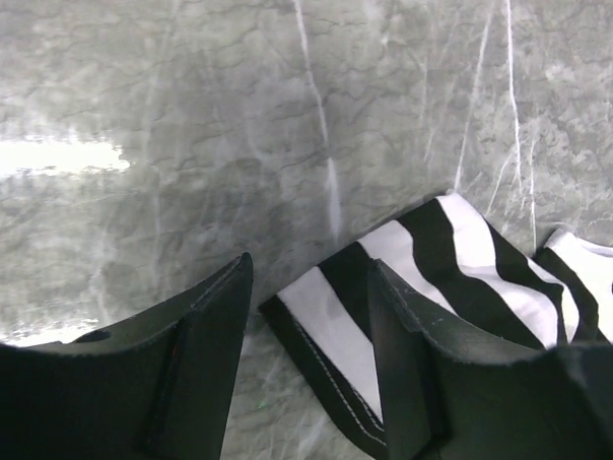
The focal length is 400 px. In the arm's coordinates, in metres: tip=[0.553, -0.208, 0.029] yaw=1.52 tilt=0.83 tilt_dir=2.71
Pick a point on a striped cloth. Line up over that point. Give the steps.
Striped cloth: pixel (447, 267)
Spot straight below the gripper: (297, 259)
Offset right in the image ≈ 0.068 m
Offset up in the image ≈ -0.007 m
Image right, in the arm's axes = (cos(yaw), sin(yaw)) = (cos(1.52), sin(1.52)) = (0.051, 0.999)
Image up, in the arm's axes = (-sin(yaw), cos(yaw)) = (-0.999, 0.051)
Move = offset right · image right + offset up · image up = 0.068 · (0.051, 0.999) + (-0.007) · (-0.999, 0.051) = (0.010, 0.068) m
Goal = tip + move = (0.553, -0.208) + (0.010, 0.068) = (0.563, -0.140) m
Length of the move = √(0.010² + 0.068²) = 0.069 m
Already lined up (within 0.02 m)? 0.069 ≥ 0.02, so no
